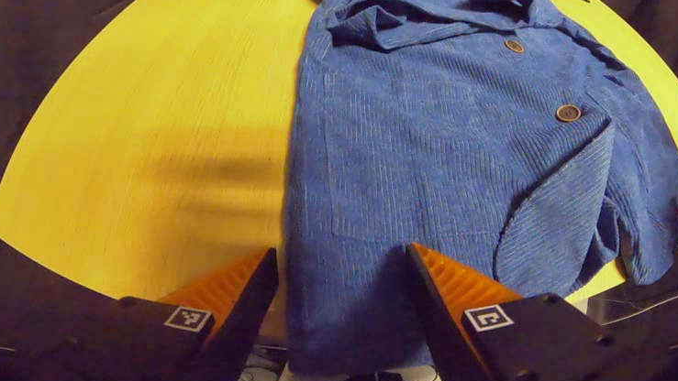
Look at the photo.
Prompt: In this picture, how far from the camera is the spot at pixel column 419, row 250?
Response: Approximately 144 mm.

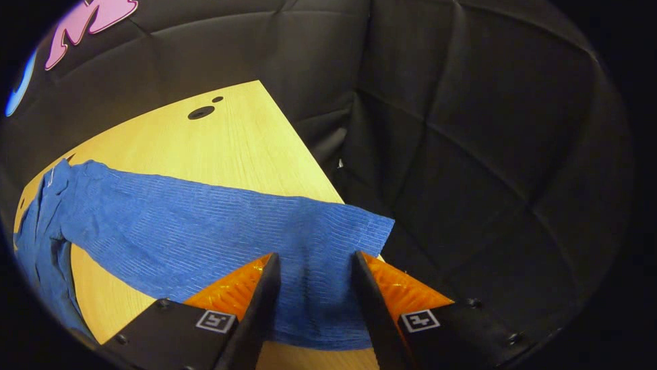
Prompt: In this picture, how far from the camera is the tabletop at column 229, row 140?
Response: Approximately 262 mm.

